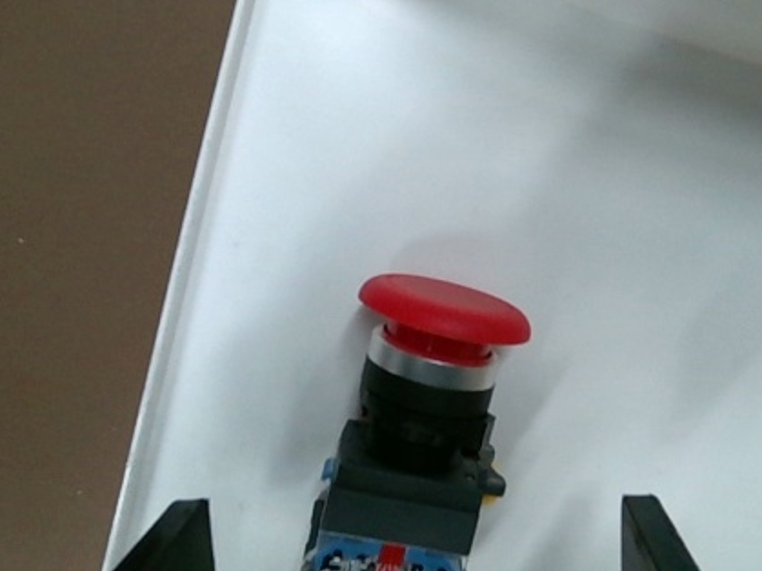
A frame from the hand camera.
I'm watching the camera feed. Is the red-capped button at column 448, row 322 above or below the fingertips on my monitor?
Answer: In the image, the red-capped button at column 448, row 322 is above the fingertips.
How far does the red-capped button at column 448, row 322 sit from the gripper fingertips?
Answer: Around 5.1 centimetres to the red-capped button at column 448, row 322.
